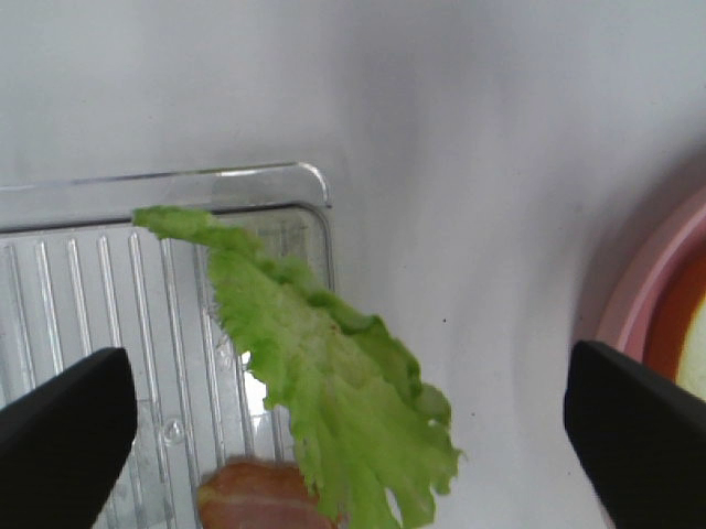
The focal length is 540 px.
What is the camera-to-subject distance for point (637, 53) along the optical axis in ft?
0.67

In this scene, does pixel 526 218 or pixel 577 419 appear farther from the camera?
pixel 526 218

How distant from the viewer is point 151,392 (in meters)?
0.21

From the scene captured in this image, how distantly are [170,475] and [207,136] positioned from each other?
131 millimetres

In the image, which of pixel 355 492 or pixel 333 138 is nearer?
pixel 355 492

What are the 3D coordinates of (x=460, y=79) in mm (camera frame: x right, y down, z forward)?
(41, -59, 202)

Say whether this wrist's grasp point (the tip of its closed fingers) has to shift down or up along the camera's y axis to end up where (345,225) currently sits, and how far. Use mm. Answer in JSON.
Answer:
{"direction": "up", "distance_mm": 37}

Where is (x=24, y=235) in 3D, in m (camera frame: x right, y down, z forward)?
(-0.118, -0.002, 0.199)

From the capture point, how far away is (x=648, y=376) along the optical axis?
0.329 ft

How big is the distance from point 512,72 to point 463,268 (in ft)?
0.25

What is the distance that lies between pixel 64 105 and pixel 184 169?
0.05 m

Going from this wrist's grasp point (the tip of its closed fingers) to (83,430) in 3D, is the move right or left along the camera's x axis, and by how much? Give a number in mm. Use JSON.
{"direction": "left", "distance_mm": 48}

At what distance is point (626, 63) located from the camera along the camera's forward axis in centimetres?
20.5

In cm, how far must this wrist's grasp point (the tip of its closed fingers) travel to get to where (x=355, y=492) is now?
4.2

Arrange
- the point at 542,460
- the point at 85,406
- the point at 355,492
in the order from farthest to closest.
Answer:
the point at 542,460, the point at 355,492, the point at 85,406

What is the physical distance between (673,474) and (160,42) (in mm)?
193

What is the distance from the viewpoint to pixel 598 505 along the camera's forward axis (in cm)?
22.5

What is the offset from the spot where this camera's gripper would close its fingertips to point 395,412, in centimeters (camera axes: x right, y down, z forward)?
(1.0, 0.8, 0.6)

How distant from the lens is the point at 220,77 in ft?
0.65

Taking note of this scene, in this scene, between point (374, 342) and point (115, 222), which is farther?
point (115, 222)

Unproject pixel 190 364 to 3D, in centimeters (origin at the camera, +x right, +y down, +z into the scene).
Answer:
(-6.1, 4.7, 20.8)

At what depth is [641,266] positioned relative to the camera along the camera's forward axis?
19.3cm

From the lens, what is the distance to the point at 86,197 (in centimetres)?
19.9

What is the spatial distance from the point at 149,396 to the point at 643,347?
188 mm

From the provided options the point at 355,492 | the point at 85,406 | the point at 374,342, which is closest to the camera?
the point at 85,406

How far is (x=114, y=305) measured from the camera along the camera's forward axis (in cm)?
20.4

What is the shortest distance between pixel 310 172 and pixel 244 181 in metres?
0.03
